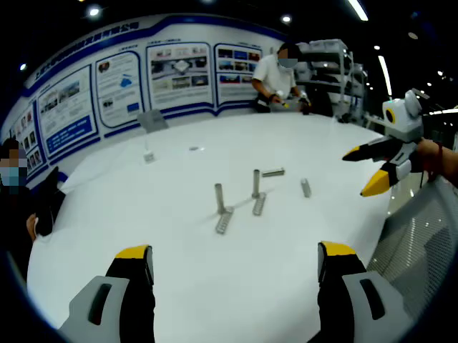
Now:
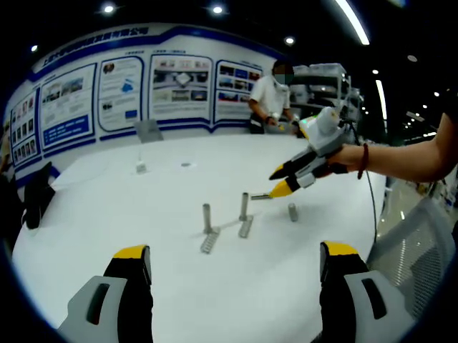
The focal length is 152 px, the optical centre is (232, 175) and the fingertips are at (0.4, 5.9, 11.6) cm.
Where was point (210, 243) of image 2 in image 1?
[224, 223]
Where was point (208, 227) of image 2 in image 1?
[221, 207]
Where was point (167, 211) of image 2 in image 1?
[178, 196]
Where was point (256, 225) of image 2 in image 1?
[269, 202]
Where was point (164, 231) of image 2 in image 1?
[176, 217]
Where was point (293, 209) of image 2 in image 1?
[306, 185]
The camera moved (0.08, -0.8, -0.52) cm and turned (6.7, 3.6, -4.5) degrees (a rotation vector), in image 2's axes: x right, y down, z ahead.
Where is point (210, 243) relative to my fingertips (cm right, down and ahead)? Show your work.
Match in image 1: (224, 223)
Lens distortion: small
Without the rotation = (224, 223) rotated by (-6.7, -3.6, 4.5) degrees = (209, 243)
Shift in x = 209 − 210 = -1 px, too small to triangulate
Depth ≈ 22.9 cm
Right of the camera ≈ -3.6 cm
Down from the camera ≈ 11.2 cm
Offset = (right, down, depth) − fingertips = (-3.6, 11.2, 22.9) − (0.4, 5.9, 11.6) = (-4.0, 5.3, 11.3) cm
Between the fingers? no
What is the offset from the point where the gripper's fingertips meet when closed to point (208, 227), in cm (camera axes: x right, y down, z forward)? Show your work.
Match in image 1: (221, 207)
Lens distortion: small
Without the rotation = (221, 207) rotated by (-6.7, -3.6, 4.5) degrees = (208, 225)
Shift in y = 225 − 227 = -2 px, too small to triangulate
Depth ≈ 24.9 cm
Right of the camera ≈ -4.0 cm
Down from the camera ≈ 9.1 cm
Offset = (right, down, depth) − fingertips = (-4.0, 9.1, 24.9) − (0.4, 5.9, 11.6) = (-4.4, 3.2, 13.3) cm
Between the fingers? no
